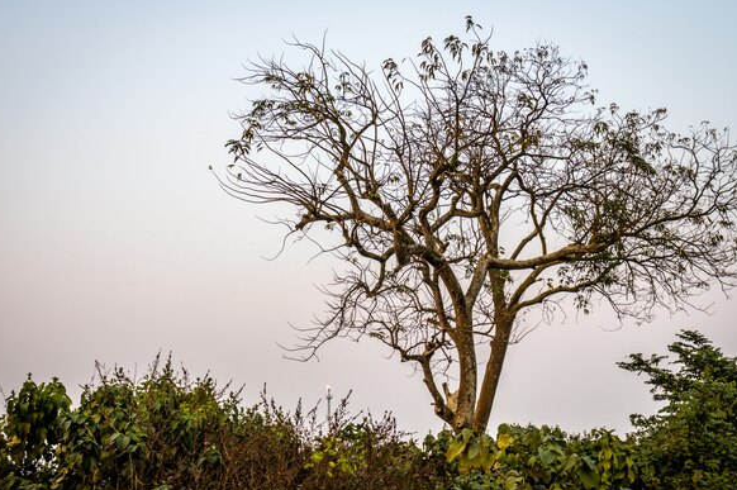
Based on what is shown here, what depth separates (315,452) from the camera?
6237mm

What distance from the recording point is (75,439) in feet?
17.1

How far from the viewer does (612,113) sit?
12.1 meters

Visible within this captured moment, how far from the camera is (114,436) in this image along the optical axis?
4.96 m

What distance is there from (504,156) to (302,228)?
121 inches

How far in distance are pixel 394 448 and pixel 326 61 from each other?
16.7ft

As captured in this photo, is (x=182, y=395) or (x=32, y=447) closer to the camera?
(x=32, y=447)

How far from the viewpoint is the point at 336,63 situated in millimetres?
9788

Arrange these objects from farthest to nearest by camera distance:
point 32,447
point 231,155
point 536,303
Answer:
point 536,303, point 231,155, point 32,447

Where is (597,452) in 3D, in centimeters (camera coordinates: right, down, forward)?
(139, 126, 482)

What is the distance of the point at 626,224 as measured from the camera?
11.2 meters

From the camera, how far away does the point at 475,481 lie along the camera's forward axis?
436 cm

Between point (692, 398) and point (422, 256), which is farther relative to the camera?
point (422, 256)

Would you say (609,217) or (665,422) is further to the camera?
(609,217)

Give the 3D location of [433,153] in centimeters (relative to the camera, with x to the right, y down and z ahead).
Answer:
(81, -113, 981)

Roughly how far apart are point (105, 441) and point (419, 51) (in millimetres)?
6610

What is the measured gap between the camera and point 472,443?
369cm

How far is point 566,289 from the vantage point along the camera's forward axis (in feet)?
40.9

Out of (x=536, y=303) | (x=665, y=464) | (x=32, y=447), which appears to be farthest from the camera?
(x=536, y=303)

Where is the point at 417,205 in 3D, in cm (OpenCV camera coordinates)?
(59, -48, 961)

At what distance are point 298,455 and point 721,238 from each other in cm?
877

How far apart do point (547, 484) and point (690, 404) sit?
3839 millimetres

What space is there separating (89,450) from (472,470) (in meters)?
2.43
